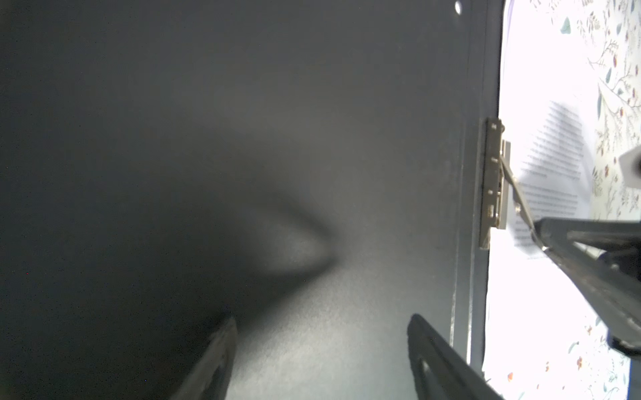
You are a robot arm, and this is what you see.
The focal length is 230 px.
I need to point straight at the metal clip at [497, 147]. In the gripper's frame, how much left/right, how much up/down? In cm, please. right 14.2 cm / up 4.3 cm
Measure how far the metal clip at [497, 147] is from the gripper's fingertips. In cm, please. 18.6 cm
